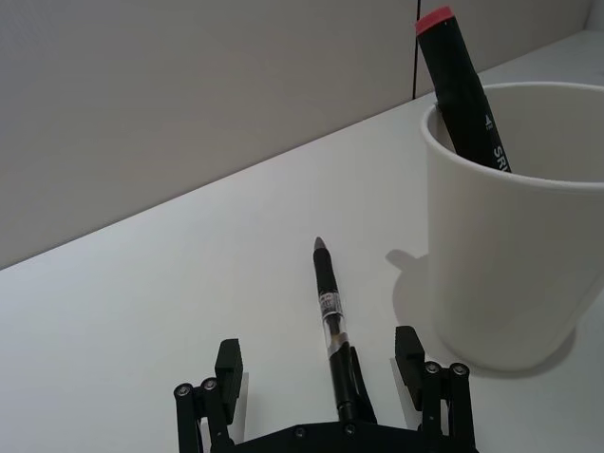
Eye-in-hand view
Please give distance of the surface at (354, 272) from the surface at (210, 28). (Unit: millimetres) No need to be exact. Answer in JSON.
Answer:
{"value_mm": 230}
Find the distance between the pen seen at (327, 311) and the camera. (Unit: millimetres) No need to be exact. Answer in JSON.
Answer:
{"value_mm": 221}
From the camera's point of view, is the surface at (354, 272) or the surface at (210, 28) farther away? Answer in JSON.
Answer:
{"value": "surface at (210, 28)"}
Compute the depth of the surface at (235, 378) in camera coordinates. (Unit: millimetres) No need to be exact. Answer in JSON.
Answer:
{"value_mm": 167}
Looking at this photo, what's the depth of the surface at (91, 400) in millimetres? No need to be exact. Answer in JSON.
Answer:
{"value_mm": 207}
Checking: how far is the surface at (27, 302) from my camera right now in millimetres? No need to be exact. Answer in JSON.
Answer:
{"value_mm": 266}
